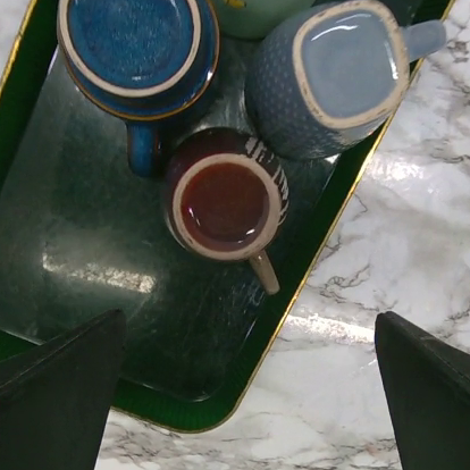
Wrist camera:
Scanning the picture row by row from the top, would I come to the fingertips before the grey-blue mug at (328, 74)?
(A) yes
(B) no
B
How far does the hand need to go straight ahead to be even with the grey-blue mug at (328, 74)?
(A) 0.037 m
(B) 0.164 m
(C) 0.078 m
C
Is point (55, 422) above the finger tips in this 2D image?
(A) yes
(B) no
B
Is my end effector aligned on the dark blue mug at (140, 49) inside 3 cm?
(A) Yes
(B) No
B
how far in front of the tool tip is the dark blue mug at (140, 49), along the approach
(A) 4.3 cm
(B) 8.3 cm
B
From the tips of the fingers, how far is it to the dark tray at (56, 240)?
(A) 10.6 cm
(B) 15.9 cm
B
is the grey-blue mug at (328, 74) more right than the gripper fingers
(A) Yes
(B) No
A
